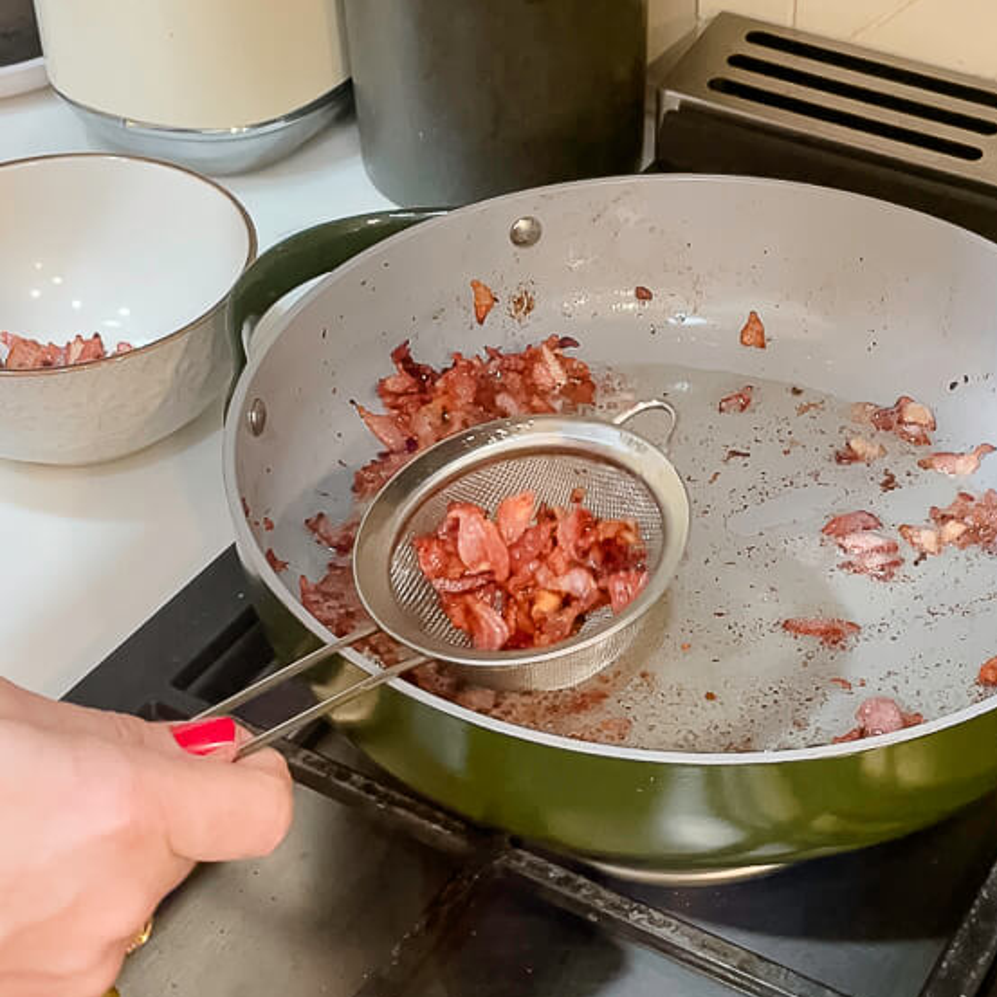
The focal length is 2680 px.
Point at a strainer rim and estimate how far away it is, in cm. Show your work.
Pixel: (525, 440)
Opposite edges: (352, 570), (684, 487)
Size in pixels = √((684 - 352)² + (570 - 487)²) = 342 px
Actual size ≈ 10.0 cm
Depth = focal length × actual size / size in pixels = 2680 × 10.0 / 342 = 78.4 cm
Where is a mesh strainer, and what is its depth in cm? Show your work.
Pixel: (487, 484)
Opposite edges: (206, 718), (675, 426)
Size in pixels = √((675 - 206)² + (718 - 426)²) = 552 px
Actual size ≈ 16.1 cm
Depth = focal length × actual size / size in pixels = 2680 × 16.1 / 552 = 78.2 cm
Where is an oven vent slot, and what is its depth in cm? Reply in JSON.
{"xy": [851, 92], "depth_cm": 92.1}
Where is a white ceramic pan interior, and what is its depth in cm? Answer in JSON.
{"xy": [768, 451], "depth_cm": 83.2}
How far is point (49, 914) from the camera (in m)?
0.581
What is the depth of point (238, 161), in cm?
94.0
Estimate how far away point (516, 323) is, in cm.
86.9
